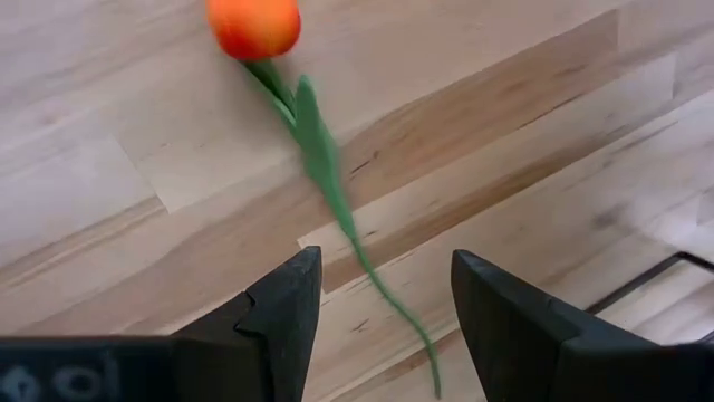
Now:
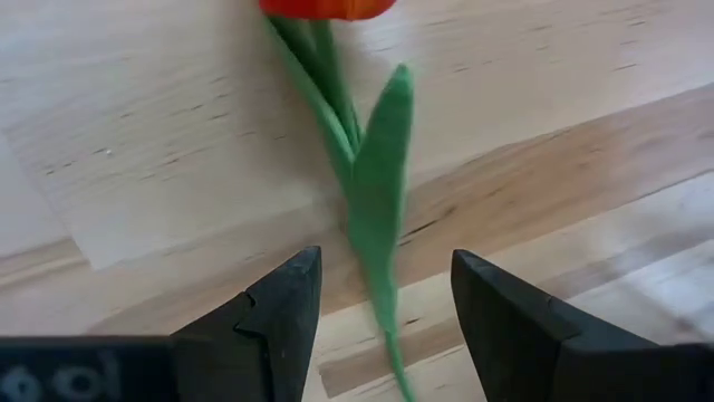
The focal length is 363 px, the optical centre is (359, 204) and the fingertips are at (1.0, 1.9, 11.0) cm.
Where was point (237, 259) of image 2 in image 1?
[247, 200]
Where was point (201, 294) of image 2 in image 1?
[230, 224]
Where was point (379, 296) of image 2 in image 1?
[342, 218]
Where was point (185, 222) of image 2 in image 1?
[214, 180]
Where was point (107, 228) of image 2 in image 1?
[174, 187]
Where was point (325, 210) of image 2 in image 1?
[293, 163]
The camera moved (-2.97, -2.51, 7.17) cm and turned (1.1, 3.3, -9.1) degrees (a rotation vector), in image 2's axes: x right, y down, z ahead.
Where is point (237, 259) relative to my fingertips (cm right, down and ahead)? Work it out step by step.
Same point in image 1: (247, 200)
Lens distortion: small
Without the rotation = (247, 200) rotated by (-1.1, -3.3, 9.1) degrees = (225, 187)
Shift in y = 187 − 259 = -72 px
Pixels from centre = 187 − 204 = -17 px
Depth = (focal length × move down − pixels from centre × move ahead) / shift = (363 × (-2.51) − (-17) × 7.17) / (-72) = (-911.13 − (-121.89)) / (-72) = -789.24 / (-72) = 11.0 cm
Right of the camera = (x − centre x) × depth / focal length = (237 − 359) × 11.0 / 363 = -3.7 cm
Down from the camera = (y − centre y) × depth / focal length = (259 − 204) × 11.0 / 363 = 1.7 cm
Offset = (right, down, depth) − fingertips = (-3.7, 1.7, 11.0) − (1.0, 1.9, 11.0) = (-4.7, -0.2, 0.0) cm
Would closing now pinch that exact spot? maybe
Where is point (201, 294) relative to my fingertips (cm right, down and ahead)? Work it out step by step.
Same point in image 1: (230, 224)
Lens distortion: small
Without the rotation = (230, 224) rotated by (-1.1, -3.3, 9.1) degrees = (204, 209)
Shift in y = 209 − 294 = -85 px
Pixels from centre = 209 − 204 = 5 px
Depth = (focal length × move down − pixels from centre × move ahead) / shift = (363 × (-2.51) − 5 × 7.17) / (-85) = (-911.13 − 35.85) / (-85) = -946.98 / (-85) = 11.1 cm
Right of the camera = (x − centre x) × depth / focal length = (201 − 359) × 11.1 / 363 = -4.8 cm
Down from the camera = (y − centre y) × depth / focal length = (294 − 204) × 11.1 / 363 = 2.8 cm
Offset = (right, down, depth) − fingertips = (-4.8, 2.8, 11.1) − (1.0, 1.9, 11.0) = (-5.8, 0.9, 0.1) cm
Would closing now pinch that exact spot? no
